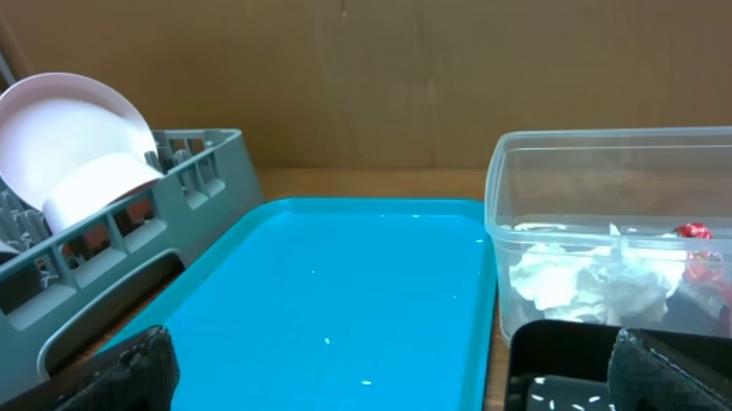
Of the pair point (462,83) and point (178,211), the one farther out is point (462,83).
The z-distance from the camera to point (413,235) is 482 millimeters.
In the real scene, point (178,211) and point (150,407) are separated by 429 millimeters, point to point.
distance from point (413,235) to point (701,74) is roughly 368 millimeters
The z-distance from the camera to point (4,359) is 347 millimeters.
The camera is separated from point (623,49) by 489 millimeters.
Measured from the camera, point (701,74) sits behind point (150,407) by 386 millimeters.
